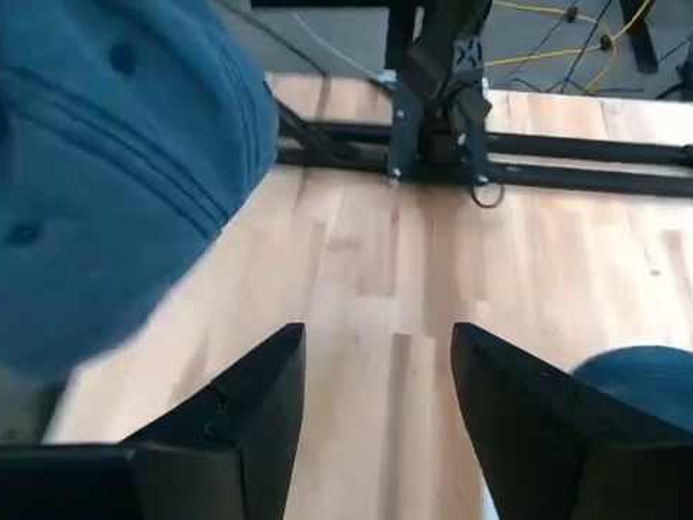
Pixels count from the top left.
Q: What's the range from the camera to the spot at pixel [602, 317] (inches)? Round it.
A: 20 in
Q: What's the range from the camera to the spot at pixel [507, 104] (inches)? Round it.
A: 27 in
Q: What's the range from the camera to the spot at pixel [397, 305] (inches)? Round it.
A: 20 in
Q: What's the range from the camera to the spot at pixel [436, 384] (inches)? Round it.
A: 18 in
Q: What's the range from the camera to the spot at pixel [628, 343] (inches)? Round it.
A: 19 in
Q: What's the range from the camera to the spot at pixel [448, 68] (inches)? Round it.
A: 19 in
